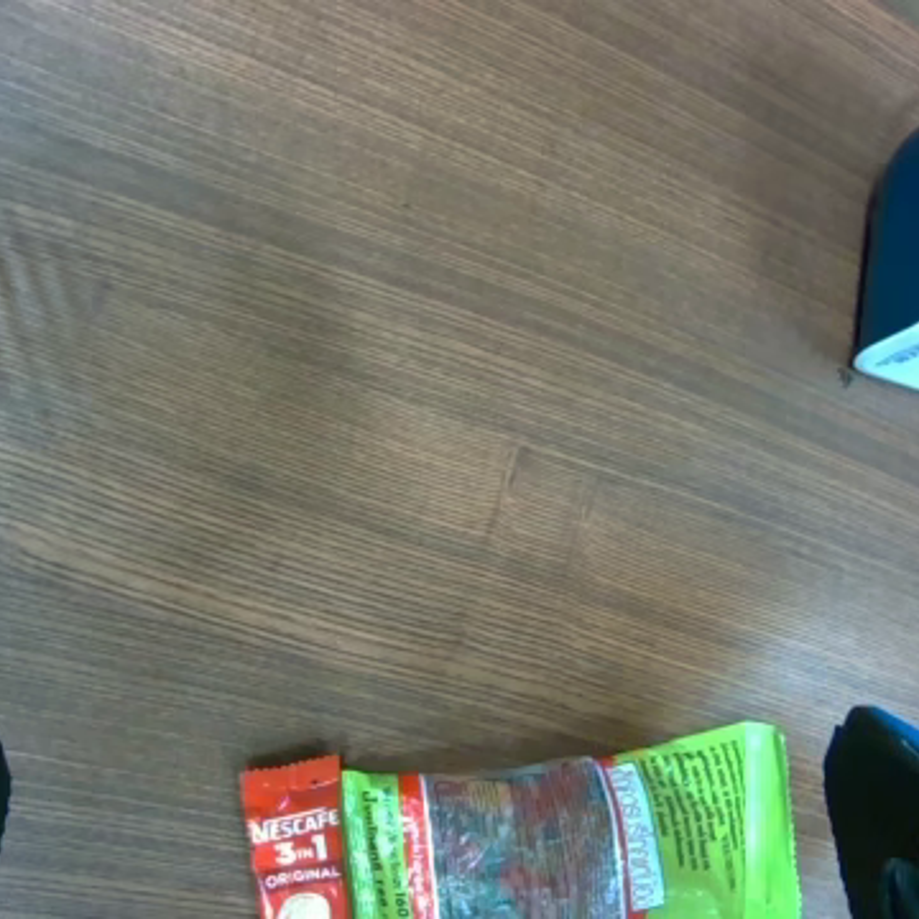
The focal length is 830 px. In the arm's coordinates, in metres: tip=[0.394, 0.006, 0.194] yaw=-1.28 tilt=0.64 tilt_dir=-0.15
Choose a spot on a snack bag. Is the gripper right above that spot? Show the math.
Snack bag: at (636, 833)
Where the gripper would land: (241, 622)
Offset right in the picture ~ 0.133 m
Offset up in the picture ~ -0.071 m
Picture right, in the arm's axes = (cos(yaw), sin(yaw)) = (cos(-1.28), sin(-1.28)) = (0.287, -0.958)
Picture up, in the arm's axes = (-sin(yaw), cos(yaw)) = (0.958, 0.287)
Move = offset right * picture right + offset up * picture up = 0.133 * (0.287, -0.958) + (-0.071) * (0.958, 0.287) = (-0.030, -0.148) m
Target = tip + move = (0.394, 0.006) + (-0.030, -0.148) = (0.364, -0.142) m
Length of the move = sqrt((-0.030)**2 + (-0.148)**2) = 0.151 m
Lined up (within 0.02 m)? 0.151 >= 0.02, so no
